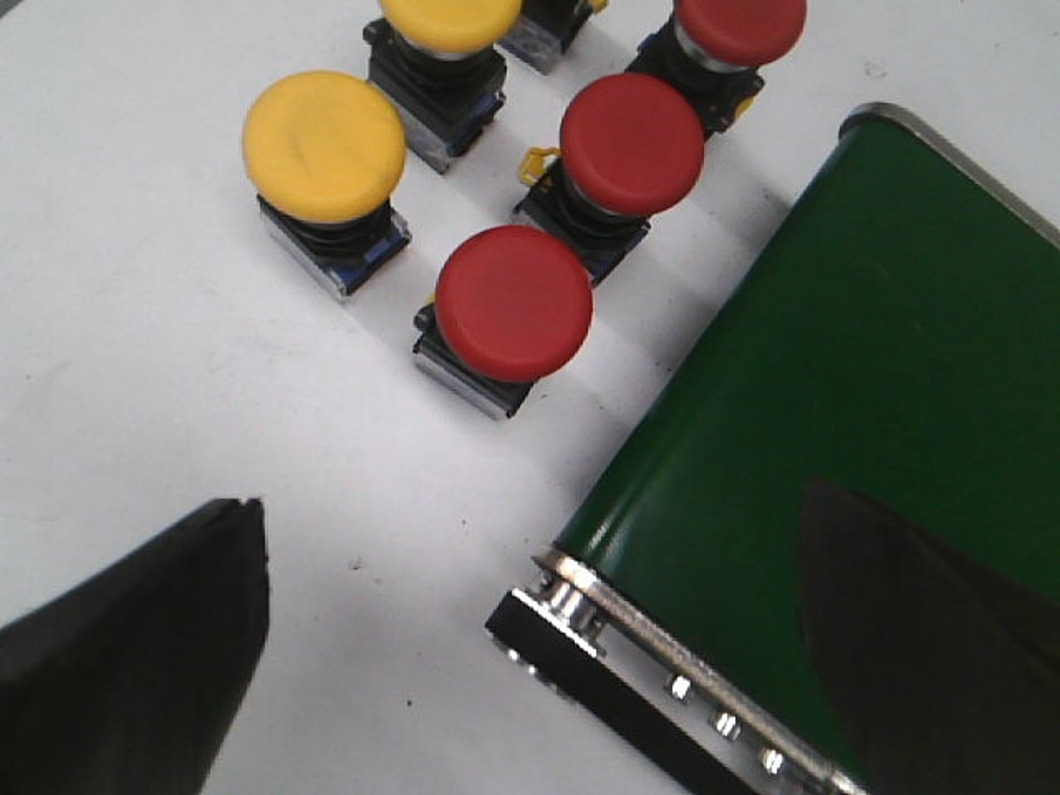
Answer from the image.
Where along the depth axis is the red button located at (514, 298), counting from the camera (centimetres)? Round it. Somewhere near 19 cm.
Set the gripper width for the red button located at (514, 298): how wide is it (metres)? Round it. Somewhere near 0.04 m.
